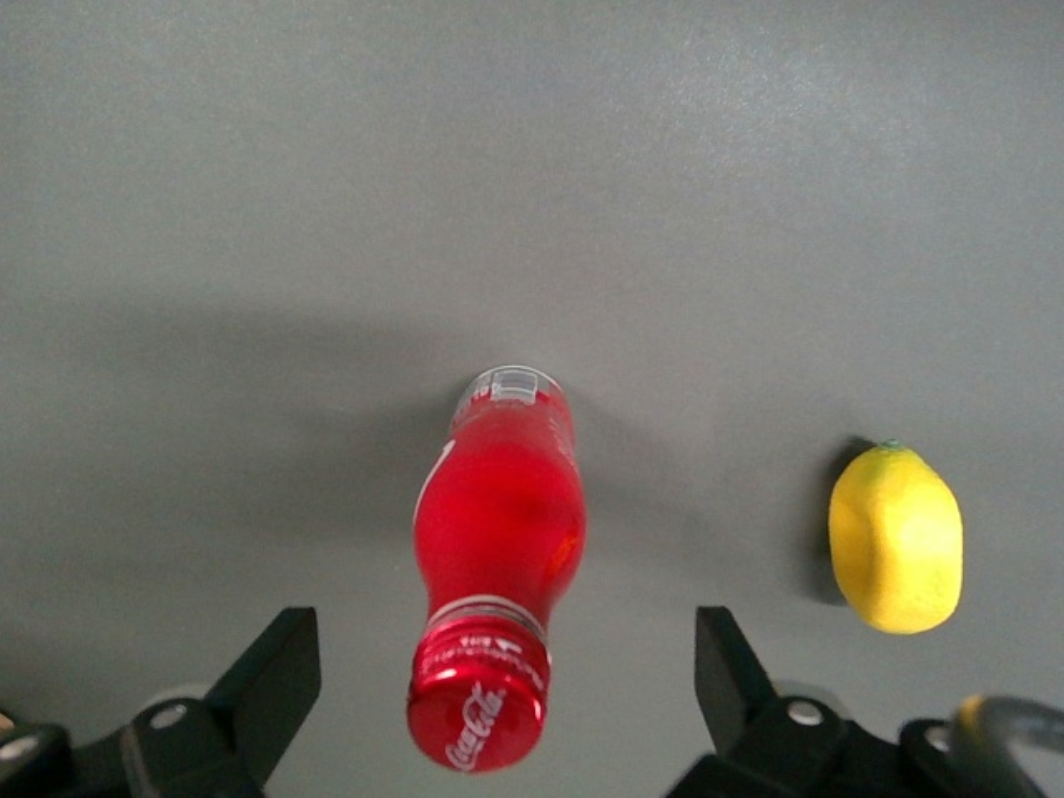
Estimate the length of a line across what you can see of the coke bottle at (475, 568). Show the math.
Physical size: about 3.9 cm
Endpoints: (420, 567), (576, 571)
Size in pixels = sqrt((576 - 420)^2 + (571 - 567)^2) = 156 px
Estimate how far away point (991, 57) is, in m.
0.26
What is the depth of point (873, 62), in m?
0.26
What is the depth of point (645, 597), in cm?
32.3
